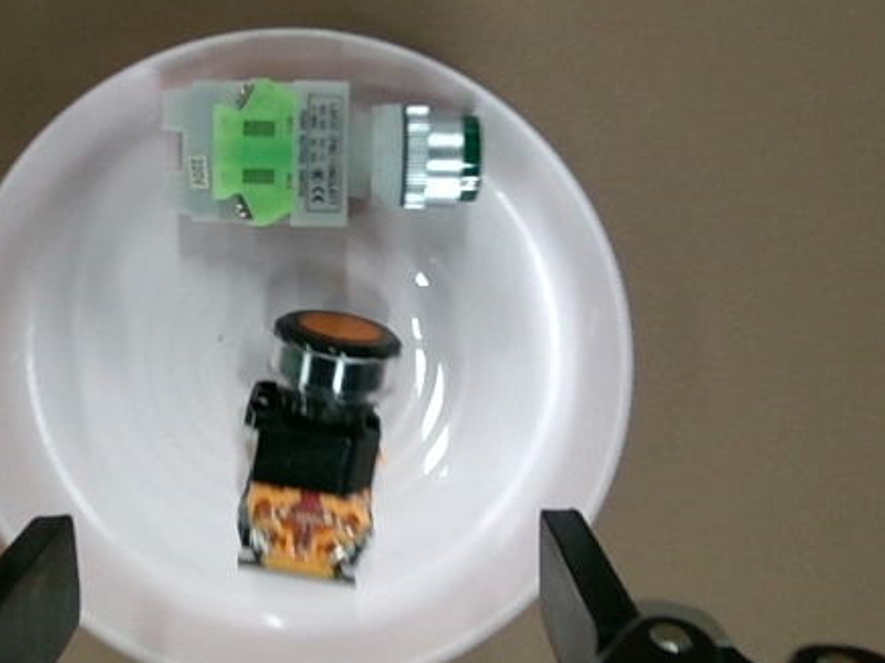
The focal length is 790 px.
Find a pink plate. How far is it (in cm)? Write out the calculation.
Location: (72, 359)
Opposite edges: (63, 114), (522, 607)
Size in the image = √((522 − 63)² + (607 − 114)²) = 674 px
Real size ≈ 19.0 cm
Depth = focal length × real size / size in the image = 790 × 19.0 / 674 = 22.3 cm
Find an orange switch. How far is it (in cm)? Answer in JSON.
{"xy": [321, 440], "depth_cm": 21.0}
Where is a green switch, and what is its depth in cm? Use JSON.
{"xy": [315, 157], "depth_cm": 20.1}
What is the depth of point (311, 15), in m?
0.225
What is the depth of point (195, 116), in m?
0.212
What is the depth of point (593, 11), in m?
0.225
